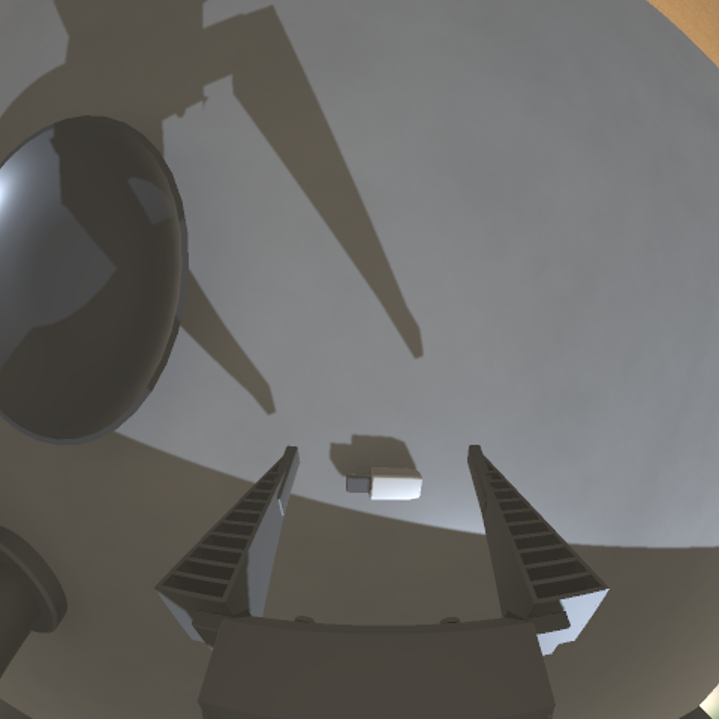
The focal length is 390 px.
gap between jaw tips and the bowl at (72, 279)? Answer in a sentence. That's about 0.183 metres.
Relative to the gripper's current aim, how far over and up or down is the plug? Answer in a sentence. I'd say 0.002 metres to the right and 0.021 metres down.
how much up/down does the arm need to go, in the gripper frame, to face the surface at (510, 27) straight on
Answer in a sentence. Nudge it 0.234 metres up.
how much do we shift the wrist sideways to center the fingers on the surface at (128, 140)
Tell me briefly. Roughly 0.112 metres to the left for the surface at (128, 140).
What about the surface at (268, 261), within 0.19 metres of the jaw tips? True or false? True
